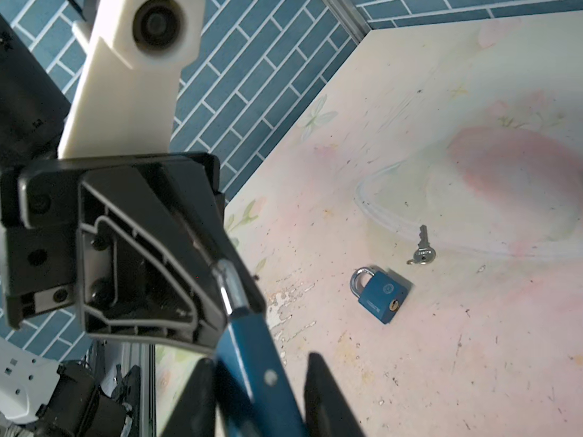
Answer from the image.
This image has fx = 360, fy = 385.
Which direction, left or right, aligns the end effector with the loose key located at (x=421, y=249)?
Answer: Right
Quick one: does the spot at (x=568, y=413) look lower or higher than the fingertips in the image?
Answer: Lower
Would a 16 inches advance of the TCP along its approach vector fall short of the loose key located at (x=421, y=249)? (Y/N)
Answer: N
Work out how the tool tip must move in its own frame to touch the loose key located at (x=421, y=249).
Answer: 6.6 inches right, 5.5 inches down and 8.7 inches forward
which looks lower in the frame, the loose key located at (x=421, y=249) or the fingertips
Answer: The fingertips
